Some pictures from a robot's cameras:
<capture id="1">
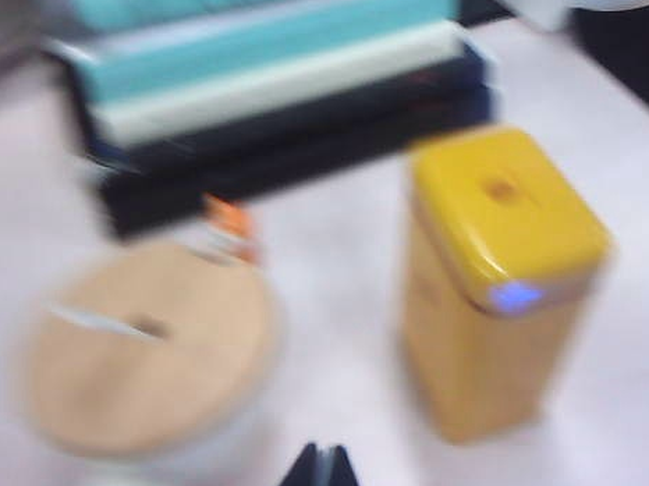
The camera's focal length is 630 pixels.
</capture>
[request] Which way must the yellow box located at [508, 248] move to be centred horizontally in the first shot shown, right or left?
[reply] left
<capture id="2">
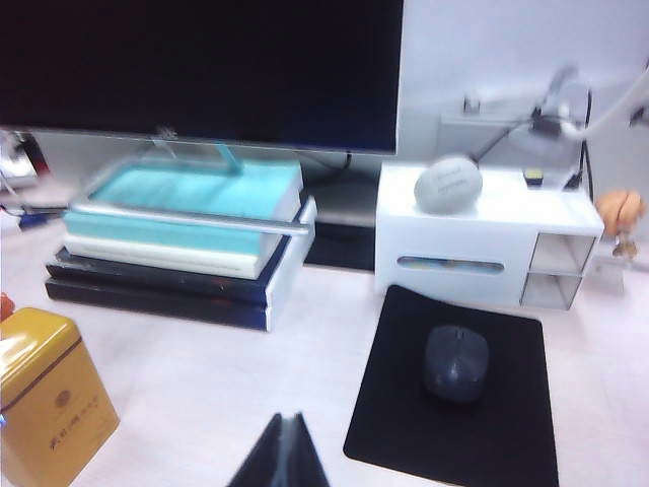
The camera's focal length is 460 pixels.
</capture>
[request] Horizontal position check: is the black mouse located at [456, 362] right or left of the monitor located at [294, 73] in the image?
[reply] right
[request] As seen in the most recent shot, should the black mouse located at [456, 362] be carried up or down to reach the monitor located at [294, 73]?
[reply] up
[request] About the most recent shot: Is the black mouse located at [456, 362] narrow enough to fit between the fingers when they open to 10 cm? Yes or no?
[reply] yes
